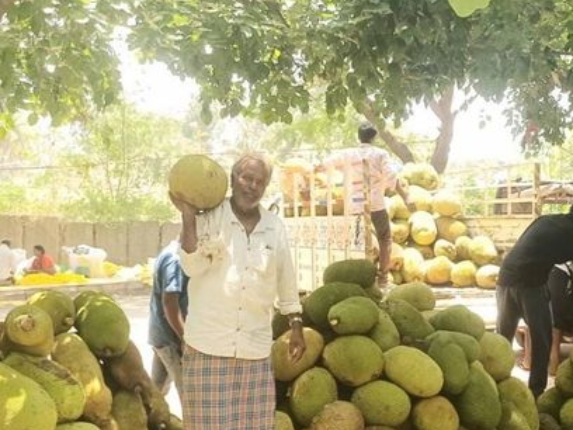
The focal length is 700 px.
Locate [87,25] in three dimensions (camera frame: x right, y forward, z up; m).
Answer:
(-1.27, 4.70, 1.21)

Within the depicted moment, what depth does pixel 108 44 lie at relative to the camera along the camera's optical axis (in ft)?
17.3

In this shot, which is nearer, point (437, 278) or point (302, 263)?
point (302, 263)

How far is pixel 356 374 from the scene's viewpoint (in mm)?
3979

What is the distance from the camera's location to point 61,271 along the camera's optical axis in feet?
57.5

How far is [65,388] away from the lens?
3240 millimetres

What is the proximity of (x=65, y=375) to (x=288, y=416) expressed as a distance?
132cm

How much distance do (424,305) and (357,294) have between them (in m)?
0.86

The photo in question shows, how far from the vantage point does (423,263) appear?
12.5m

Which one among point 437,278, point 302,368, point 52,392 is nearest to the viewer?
point 52,392

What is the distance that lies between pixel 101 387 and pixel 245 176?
138cm

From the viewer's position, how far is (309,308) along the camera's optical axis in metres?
4.33

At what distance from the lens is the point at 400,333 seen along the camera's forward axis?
446 cm

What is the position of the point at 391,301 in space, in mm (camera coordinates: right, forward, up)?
(725, 4789, -597)

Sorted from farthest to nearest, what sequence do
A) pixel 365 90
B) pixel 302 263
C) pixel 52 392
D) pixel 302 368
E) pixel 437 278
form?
pixel 437 278 → pixel 302 263 → pixel 365 90 → pixel 302 368 → pixel 52 392

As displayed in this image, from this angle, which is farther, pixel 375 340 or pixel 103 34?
pixel 103 34

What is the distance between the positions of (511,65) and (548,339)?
2.14m

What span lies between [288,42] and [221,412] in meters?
2.56

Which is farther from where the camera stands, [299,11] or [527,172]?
[527,172]

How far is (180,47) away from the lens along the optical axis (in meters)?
4.56

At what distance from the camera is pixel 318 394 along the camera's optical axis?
3986 millimetres

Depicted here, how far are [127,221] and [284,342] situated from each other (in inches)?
649

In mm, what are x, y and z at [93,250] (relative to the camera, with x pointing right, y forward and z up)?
(-4631, 17282, -877)
